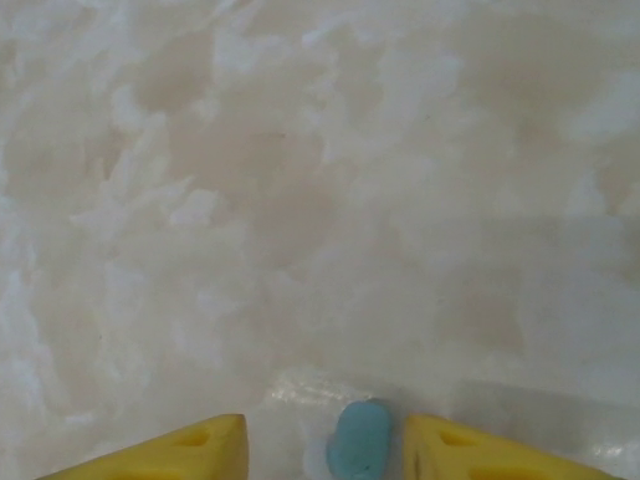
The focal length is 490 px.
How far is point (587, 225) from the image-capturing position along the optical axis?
12.9 cm

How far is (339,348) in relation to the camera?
5.70 inches

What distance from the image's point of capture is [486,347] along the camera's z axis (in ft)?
0.427

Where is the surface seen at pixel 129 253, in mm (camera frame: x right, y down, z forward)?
(-71, 5, 183)

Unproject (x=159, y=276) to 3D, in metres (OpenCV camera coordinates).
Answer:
(-0.058, 0.013, 0.175)

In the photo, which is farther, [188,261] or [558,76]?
[188,261]

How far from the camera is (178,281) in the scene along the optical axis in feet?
0.563

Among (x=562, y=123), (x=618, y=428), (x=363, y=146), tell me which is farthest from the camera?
(x=363, y=146)

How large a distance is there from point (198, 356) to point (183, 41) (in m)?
0.126

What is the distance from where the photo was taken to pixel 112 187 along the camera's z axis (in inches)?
7.65

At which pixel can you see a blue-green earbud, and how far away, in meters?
[361, 440], 0.123 meters

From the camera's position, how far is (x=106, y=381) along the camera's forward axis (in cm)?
17.2

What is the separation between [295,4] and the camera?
183 millimetres

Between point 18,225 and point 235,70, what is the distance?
11.6 cm

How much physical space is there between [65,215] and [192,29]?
9.2cm

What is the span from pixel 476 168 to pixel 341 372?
0.235 ft

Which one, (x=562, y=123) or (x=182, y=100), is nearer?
(x=562, y=123)

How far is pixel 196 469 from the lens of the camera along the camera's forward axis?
6.8 cm
